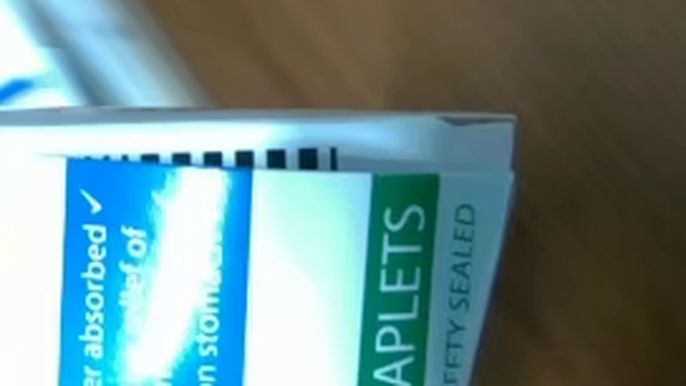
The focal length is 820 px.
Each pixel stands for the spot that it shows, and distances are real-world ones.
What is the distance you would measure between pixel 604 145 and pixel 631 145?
1.1cm

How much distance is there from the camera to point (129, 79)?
0.279 meters

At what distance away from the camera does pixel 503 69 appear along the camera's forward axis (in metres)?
0.318

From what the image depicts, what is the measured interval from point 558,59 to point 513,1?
0.028 meters

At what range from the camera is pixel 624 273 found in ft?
1.038

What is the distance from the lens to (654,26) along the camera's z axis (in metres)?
0.338

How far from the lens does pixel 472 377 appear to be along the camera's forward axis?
29.4cm

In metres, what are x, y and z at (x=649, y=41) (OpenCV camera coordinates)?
(0.114, -0.057, 0.336)

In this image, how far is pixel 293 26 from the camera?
0.979 feet

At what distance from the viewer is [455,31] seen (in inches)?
12.40

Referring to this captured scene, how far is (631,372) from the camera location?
1.019 feet

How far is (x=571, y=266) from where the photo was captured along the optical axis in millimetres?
311

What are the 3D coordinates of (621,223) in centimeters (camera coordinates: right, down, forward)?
(10.0, 1.2, 32.0)

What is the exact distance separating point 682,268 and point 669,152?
1.72 inches

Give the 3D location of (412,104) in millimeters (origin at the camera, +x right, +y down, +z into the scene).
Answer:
(24, -32, 305)
